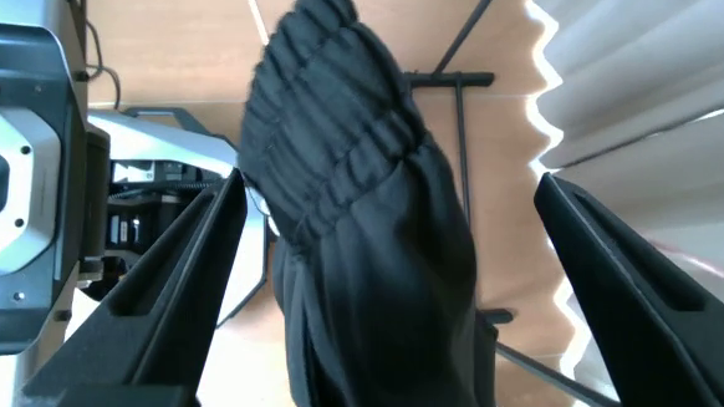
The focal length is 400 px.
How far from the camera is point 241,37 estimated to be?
1.281 metres

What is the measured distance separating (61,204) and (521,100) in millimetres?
1335

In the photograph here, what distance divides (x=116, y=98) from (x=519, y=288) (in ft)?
4.609

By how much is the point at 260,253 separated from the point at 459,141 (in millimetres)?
740

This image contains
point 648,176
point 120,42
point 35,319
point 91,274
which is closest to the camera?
point 35,319

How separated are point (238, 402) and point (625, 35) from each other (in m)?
1.462

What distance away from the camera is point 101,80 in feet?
4.055

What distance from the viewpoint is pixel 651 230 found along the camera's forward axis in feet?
3.051

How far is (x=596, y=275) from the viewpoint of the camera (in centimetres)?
13.3

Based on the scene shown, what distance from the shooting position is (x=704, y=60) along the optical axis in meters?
0.780

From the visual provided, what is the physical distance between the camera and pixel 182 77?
1.251 metres

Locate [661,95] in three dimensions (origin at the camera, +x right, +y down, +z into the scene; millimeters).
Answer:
(666, -241, 876)

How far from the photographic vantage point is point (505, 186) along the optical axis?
1.319m

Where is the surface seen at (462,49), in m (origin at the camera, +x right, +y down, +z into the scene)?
(0.340, -0.524, 1.356)

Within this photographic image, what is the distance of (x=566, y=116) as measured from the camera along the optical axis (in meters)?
1.260

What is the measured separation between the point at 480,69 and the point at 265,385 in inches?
48.78

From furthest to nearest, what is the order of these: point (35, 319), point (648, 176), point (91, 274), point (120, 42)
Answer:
point (120, 42)
point (648, 176)
point (91, 274)
point (35, 319)

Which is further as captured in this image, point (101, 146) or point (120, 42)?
point (120, 42)

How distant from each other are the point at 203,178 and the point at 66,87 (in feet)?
2.029

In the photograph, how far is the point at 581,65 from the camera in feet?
3.784

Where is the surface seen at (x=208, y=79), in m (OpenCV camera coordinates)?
(-0.488, -0.394, 1.258)

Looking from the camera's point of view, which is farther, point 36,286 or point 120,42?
point 120,42

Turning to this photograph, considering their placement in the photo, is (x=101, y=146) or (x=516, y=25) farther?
(x=516, y=25)
